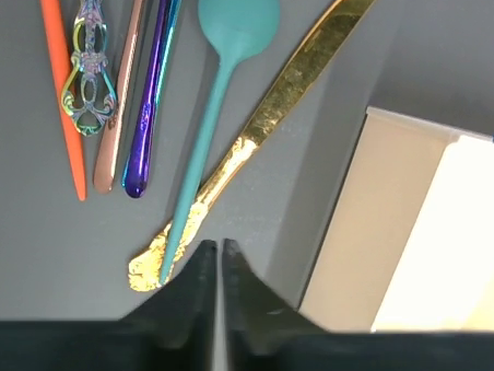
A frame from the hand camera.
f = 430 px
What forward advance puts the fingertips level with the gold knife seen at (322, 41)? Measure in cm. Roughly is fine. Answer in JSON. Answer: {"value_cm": 13}
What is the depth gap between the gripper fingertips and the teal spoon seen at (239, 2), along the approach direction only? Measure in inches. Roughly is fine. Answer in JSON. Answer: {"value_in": 5}
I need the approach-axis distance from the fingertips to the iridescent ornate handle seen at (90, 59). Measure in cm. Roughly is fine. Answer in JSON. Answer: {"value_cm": 9}
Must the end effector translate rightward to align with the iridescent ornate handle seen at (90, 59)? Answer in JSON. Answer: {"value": false}
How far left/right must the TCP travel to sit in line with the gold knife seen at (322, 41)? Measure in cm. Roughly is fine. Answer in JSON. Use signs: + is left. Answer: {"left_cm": -6}
